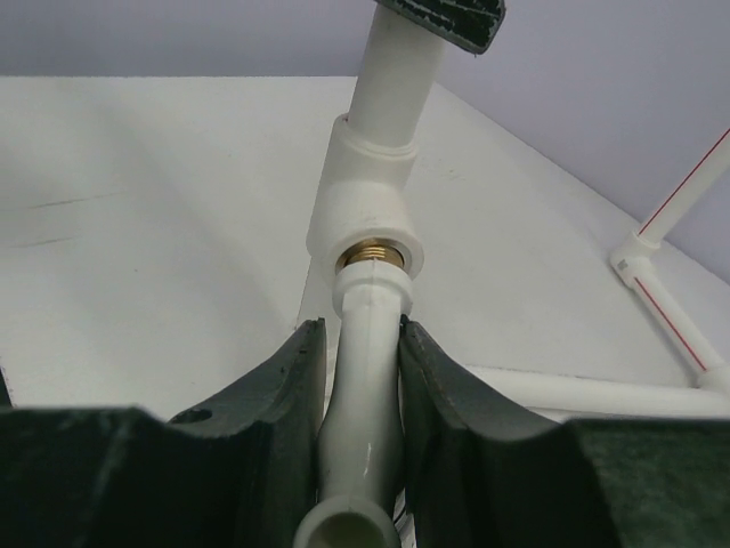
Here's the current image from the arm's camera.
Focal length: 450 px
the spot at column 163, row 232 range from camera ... 34.0 cm
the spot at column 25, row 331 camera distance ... 25.4 cm
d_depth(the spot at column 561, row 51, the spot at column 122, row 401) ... 39.1 cm
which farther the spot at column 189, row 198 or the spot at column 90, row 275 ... the spot at column 189, row 198
